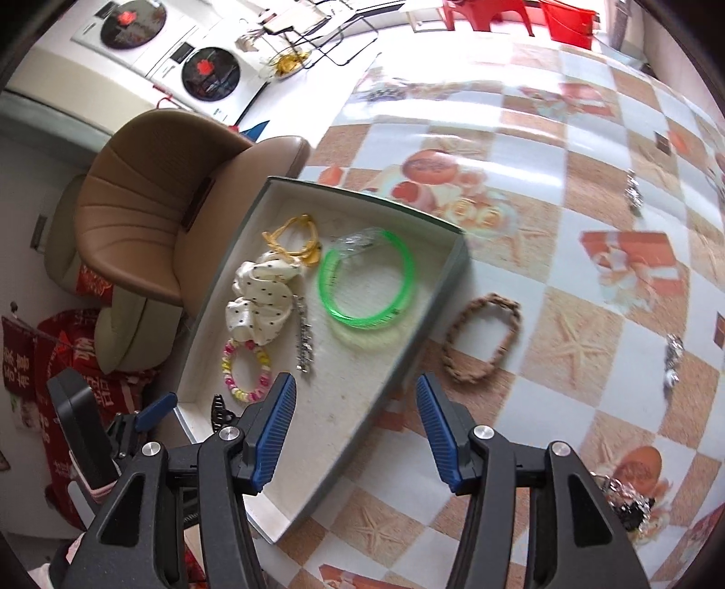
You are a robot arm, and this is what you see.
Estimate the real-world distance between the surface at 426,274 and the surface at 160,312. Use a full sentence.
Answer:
Measured point to point, the surface at 426,274 and the surface at 160,312 are 133.1 cm apart.
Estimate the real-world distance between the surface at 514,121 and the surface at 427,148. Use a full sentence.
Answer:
Measured point to point, the surface at 514,121 and the surface at 427,148 are 9.2 cm apart.
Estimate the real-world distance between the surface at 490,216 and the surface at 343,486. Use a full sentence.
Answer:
Measured point to point, the surface at 490,216 and the surface at 343,486 are 23.9 cm apart.
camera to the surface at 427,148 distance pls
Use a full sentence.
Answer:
Looking through the camera, the surface at 427,148 is about 21.9 cm away.
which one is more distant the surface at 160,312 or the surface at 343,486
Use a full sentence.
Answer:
Between the surface at 160,312 and the surface at 343,486, the one lying at greater depth is the surface at 160,312.
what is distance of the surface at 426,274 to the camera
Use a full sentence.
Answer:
The distance between the lens and the surface at 426,274 is 19.5 cm.
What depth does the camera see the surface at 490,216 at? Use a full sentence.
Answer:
In camera coordinates, the surface at 490,216 has a depth of 18.2 cm.
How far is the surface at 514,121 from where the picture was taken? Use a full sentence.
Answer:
The camera is separated from the surface at 514,121 by 18.0 cm.
